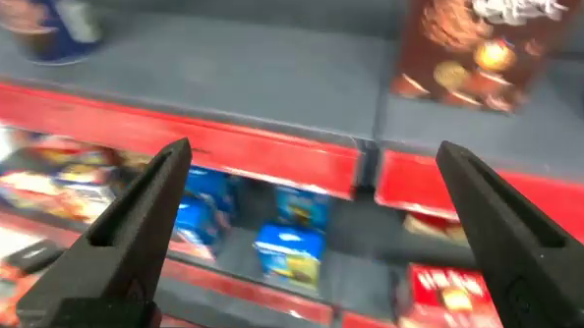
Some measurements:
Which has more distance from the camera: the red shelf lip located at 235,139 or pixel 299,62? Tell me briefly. It's pixel 299,62.
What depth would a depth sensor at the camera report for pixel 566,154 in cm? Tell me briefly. The camera is 21.8 centimetres from pixel 566,154.
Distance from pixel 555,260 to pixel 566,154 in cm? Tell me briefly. It's about 19.6 centimetres.
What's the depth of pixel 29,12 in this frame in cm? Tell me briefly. 27.5 centimetres from the camera.
